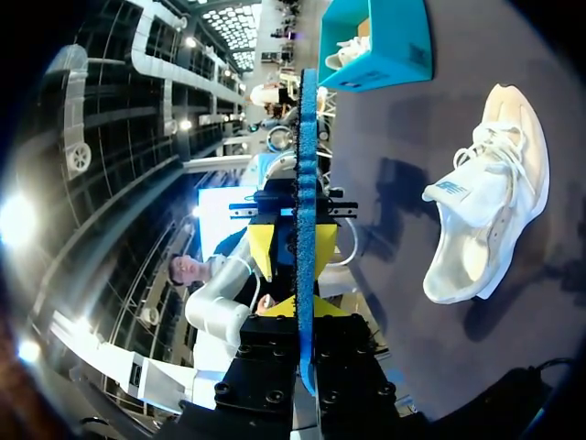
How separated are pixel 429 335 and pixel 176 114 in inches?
318.30

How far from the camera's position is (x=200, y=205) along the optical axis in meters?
1.77

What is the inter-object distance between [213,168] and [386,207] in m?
6.64

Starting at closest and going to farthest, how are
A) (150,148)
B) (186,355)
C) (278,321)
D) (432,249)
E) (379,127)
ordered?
(278,321) < (432,249) < (379,127) < (150,148) < (186,355)

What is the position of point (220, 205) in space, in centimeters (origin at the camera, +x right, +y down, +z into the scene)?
(-87.3, -20.1, 182.1)

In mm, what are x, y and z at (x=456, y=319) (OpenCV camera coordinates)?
(262, 164, 229)

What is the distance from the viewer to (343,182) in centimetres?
75.4

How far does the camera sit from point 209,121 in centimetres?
637.2

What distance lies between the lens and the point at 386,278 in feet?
1.54

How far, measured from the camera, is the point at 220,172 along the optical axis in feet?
22.10

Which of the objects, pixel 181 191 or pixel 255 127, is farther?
pixel 181 191

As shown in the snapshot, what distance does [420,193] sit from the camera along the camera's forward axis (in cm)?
33.7

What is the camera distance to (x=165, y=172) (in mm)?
5040

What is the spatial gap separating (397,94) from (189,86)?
7783 mm

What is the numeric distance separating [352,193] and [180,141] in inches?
287.86

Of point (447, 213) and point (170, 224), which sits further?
point (170, 224)

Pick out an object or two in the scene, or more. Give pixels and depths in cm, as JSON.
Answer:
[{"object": "insole", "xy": [306, 156], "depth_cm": 6.3}]

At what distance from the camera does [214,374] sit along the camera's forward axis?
45.2cm
